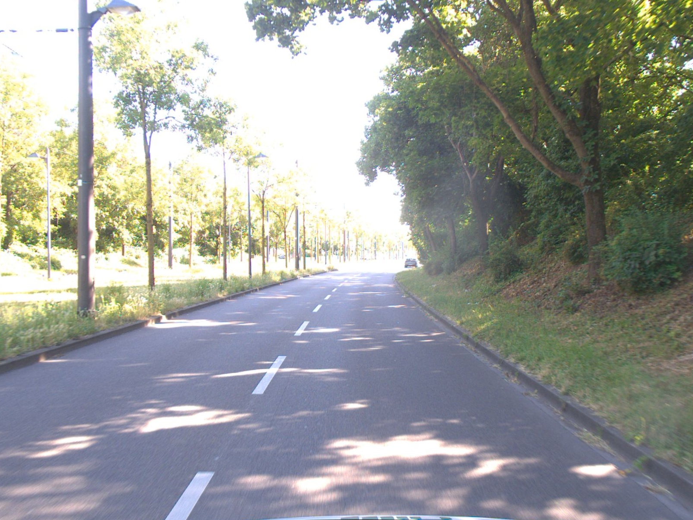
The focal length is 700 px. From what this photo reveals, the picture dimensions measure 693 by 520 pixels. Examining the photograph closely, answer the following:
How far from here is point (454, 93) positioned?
14.9 m

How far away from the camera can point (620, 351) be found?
8.69 m

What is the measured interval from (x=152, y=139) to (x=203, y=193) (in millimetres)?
42589

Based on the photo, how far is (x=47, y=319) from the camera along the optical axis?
11607 millimetres

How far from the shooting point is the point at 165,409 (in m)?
7.10

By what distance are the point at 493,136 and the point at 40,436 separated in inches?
559

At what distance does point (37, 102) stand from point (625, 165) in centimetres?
2373

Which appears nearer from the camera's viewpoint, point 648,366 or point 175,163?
point 648,366

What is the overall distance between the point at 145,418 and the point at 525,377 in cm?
469

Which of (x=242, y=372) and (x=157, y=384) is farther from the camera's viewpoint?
(x=242, y=372)

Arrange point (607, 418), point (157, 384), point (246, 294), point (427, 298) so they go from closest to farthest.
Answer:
point (607, 418) → point (157, 384) → point (427, 298) → point (246, 294)

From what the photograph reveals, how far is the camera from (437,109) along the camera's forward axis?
15.1 metres

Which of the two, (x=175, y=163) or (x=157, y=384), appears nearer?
(x=157, y=384)

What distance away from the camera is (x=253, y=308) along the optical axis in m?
20.9

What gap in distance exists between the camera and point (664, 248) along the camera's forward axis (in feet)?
35.5

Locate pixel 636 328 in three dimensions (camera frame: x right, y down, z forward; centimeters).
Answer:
(398, 90, 955)

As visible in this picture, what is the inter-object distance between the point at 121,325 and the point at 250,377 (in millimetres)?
5754

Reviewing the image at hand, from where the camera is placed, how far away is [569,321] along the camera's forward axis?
447 inches

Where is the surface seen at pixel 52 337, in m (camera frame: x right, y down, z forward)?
(-4.52, 1.13, 10.84)

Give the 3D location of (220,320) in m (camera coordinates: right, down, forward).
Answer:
(-2.99, 1.37, 16.72)

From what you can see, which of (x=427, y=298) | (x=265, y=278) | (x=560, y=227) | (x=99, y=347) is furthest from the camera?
(x=265, y=278)

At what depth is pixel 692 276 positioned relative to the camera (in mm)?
10708

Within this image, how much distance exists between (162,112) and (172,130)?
0.58 meters
